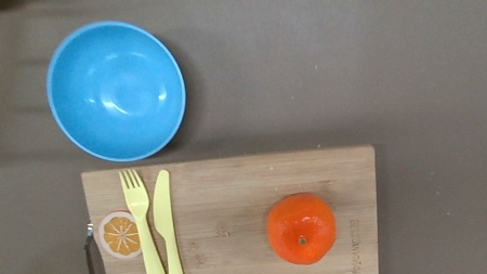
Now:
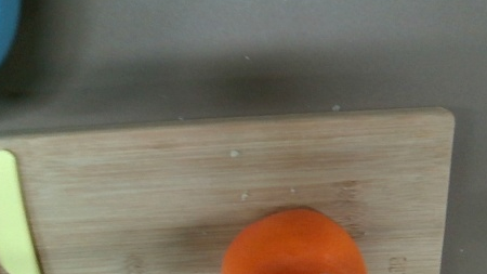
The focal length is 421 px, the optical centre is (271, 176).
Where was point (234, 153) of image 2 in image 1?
[271, 168]
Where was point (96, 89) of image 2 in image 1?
[206, 140]
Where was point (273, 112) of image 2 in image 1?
[288, 149]
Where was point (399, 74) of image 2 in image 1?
[347, 129]
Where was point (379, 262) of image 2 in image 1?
[345, 223]
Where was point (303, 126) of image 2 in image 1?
[303, 154]
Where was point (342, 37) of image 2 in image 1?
[319, 113]
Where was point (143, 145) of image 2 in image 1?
[228, 166]
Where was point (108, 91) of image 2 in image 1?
[211, 141]
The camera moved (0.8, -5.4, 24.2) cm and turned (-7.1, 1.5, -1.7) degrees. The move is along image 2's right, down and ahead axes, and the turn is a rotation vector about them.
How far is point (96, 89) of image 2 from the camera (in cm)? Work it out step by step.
Match in image 1: (206, 140)
Lens distortion: small
Corrected for the turn = (206, 140) rotated by (7.1, -1.5, 1.7) degrees = (195, 84)
Parallax in x = 195 − 96 = 99 px
Pixels from centre = 195 − 271 = -76 px
Depth = (focal length × move right − pixels from centre × move ahead) / parallax = (421 × 0.8 − (-76) × 24.2) / 99 = (336.8 − (-1839.2)) / 99 = 2176 / 99 = 22.0 cm
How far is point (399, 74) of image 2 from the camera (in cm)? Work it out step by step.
Match in image 1: (347, 129)
Lens distortion: small
Corrected for the turn = (347, 129) rotated by (7.1, -1.5, 1.7) degrees = (339, 78)
Parallax in x = 339 − 399 = -60 px
Pixels from centre = 339 − 271 = 68 px
Depth = (focal length × move right − pixels from centre × move ahead) / parallax = (421 × 0.8 − 68 × 24.2) / (-60) = (336.8 − 1645.6) / (-60) = -1308.8 / (-60) = 21.8 cm
